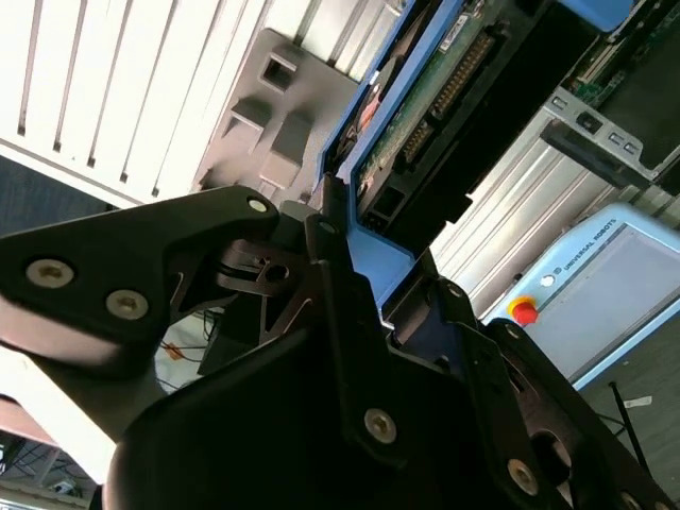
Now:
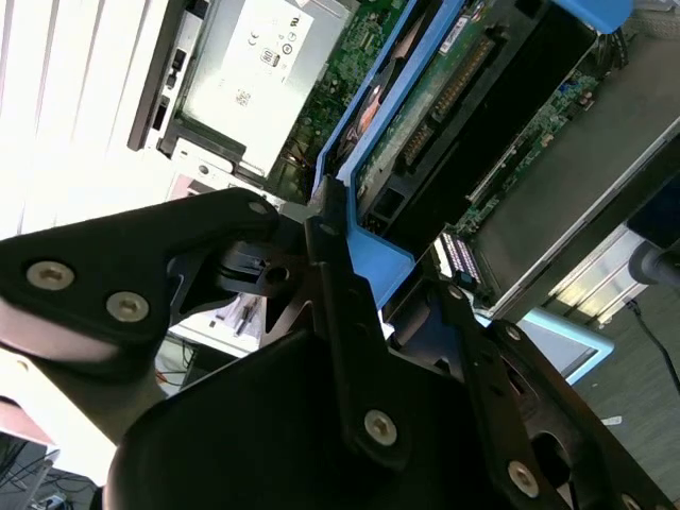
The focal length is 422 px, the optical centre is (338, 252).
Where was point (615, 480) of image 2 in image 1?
on the gripper
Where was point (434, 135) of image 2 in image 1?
moved
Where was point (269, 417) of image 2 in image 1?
on the gripper
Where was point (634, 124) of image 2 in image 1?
out of view
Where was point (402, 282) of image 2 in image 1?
moved
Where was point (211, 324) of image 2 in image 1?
hidden
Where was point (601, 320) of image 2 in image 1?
out of view
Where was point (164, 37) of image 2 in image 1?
out of view
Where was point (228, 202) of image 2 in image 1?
on the gripper
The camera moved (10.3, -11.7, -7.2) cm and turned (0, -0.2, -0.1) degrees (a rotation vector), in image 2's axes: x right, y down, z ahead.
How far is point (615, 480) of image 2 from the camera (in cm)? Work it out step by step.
In image 1: it moves with the camera, so can't triangulate
Depth by eye ~ 8.0 cm
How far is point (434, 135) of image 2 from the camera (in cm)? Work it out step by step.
In image 1: it moved, so can't triangulate
Depth by eye ~ 12.0 cm
